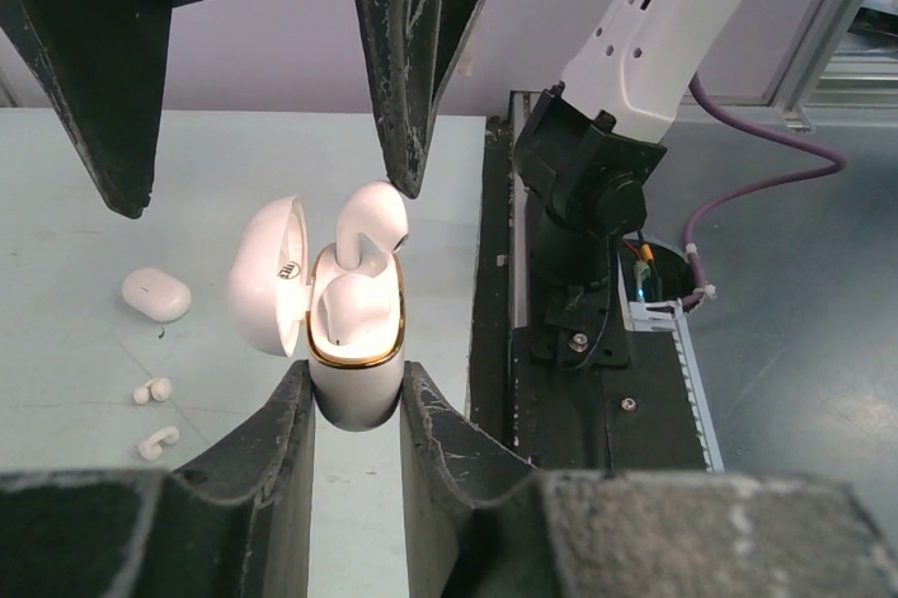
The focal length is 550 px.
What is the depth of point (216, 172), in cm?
60.5
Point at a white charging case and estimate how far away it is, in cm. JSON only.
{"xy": [272, 292], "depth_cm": 11.1}
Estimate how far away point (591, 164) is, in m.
0.338
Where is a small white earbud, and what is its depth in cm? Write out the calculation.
Pixel: (355, 301)
Edges: (326, 321), (381, 289)
Size in the image = √((381 - 326)² + (321 - 289)²) = 64 px
Real size ≈ 1.4 cm
Distance = focal length · real size / size in the image = 550 · 1.4 / 64 = 12.0 cm
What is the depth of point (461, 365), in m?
0.409
